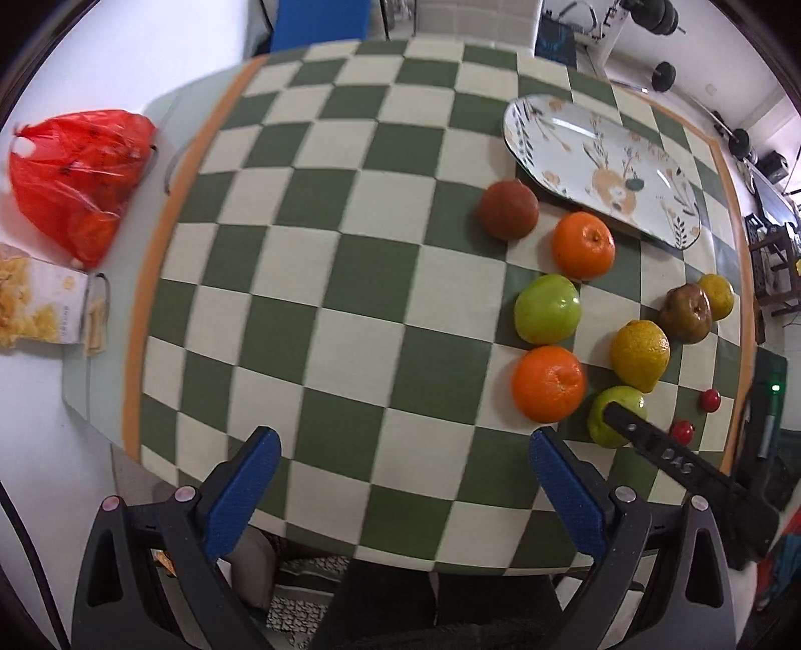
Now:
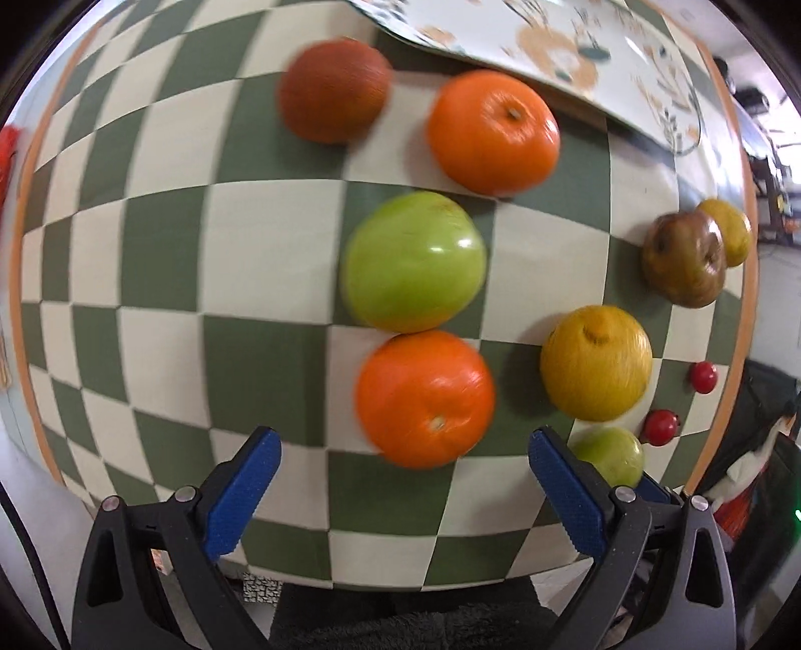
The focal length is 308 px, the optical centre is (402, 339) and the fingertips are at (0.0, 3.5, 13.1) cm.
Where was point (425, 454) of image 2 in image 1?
[554, 407]
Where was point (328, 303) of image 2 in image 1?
[494, 330]
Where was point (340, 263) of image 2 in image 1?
[501, 309]
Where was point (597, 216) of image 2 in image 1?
[633, 293]
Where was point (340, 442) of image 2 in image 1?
[483, 421]
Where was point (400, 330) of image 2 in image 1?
[541, 341]
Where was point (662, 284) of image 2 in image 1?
[672, 331]
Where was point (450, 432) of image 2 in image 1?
[568, 392]
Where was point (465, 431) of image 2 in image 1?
[575, 393]
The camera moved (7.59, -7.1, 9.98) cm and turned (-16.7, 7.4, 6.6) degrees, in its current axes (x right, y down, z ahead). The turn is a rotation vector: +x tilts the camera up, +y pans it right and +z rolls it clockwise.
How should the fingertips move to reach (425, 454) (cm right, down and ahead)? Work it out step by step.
In image 1: (554, 407)
Lens distortion: large, but it mostly cancels out here
With the camera's turn undone = (554, 407) rotated by (16.7, -7.4, -6.6) degrees = (507, 301)
Shift in y = 301 - 454 = -153 px
Pixels from centre = 301 - 339 = -38 px
Depth = (focal length * move down - pixels from centre * move ahead) / shift = (308 * (-7.1) - (-38) * 9.98) / (-153) = (-2186.8 - (-379.24)) / (-153) = -1807.56 / (-153) = 11.8 cm
Right of the camera ~ 0.9 cm
Down from the camera ~ 4.7 cm
Offset = (right, down, depth) - fingertips = (0.9, 4.7, 11.8) - (0.0, 3.5, 13.1) = (0.9, 1.2, -1.3) cm
Between the fingers? yes
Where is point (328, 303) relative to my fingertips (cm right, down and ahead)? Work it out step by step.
In image 1: (494, 330)
Lens distortion: small
With the camera's turn undone = (494, 330) rotated by (16.7, -7.4, -6.6) degrees = (449, 230)
Shift in x = 449 - 328 = 121 px
Pixels from centre = 449 - 402 = 47 px
Depth = (focal length * move right - pixels from centre * move ahead) / shift = (308 * 7.59 - 47 * 9.98) / 121 = (2337.72 - 469.06) / 121 = 1868.66 / 121 = 15.4 cm
Right of the camera = (x - centre x) * depth / focal length = (328 - 402) * 15.4 / 308 = -3.7 cm
Down from the camera = (y - centre y) * depth / focal length = (303 - 339) * 15.4 / 308 = -1.8 cm
Offset = (right, down, depth) - fingertips = (-3.7, -1.8, 15.4) - (0.0, 3.5, 13.1) = (-3.7, -5.3, 2.3) cm
Between the fingers? no
